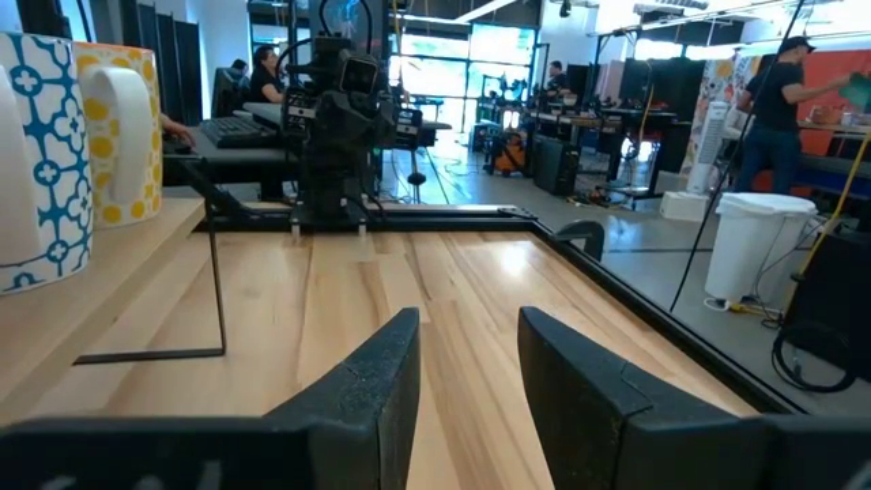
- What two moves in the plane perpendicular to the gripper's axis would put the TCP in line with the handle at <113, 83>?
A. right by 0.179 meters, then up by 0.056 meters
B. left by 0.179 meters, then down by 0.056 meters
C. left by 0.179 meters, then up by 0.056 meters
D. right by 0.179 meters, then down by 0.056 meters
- C. left by 0.179 meters, then up by 0.056 meters
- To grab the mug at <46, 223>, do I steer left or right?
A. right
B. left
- B. left
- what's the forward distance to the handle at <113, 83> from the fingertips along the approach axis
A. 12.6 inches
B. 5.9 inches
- B. 5.9 inches
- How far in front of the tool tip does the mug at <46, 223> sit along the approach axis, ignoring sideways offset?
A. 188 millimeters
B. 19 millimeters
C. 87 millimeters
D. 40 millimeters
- C. 87 millimeters
